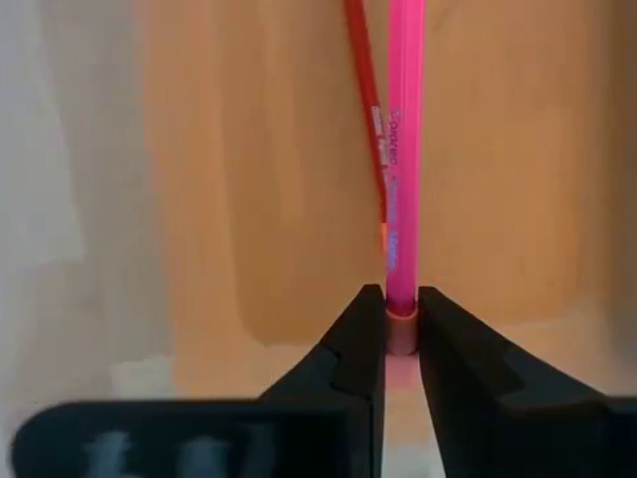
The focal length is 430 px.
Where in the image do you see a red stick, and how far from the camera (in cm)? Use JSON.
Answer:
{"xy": [369, 108], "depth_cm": 18.3}

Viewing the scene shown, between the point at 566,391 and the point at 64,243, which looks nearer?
the point at 566,391

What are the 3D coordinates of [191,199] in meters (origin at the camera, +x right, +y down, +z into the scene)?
(-0.053, -0.017, 0.189)

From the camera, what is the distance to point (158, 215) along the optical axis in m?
0.189

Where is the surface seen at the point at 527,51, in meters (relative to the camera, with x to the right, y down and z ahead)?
(0.093, -0.084, 0.183)

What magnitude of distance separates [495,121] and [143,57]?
15.2 cm

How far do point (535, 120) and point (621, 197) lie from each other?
5.3 cm

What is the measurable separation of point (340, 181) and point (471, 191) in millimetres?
61

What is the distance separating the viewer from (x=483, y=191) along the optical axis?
193mm

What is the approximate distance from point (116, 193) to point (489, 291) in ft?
0.565

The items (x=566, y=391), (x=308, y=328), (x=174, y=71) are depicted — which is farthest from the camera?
(x=308, y=328)

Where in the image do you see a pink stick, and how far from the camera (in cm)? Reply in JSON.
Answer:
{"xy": [405, 146], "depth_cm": 8.8}

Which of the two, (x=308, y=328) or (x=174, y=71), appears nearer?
(x=174, y=71)

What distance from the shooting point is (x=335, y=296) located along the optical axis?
0.650 ft

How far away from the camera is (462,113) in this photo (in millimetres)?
187

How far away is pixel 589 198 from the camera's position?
0.191 meters

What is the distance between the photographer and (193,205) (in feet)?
0.620

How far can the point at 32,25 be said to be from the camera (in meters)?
0.175

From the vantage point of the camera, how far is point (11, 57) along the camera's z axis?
0.579 ft
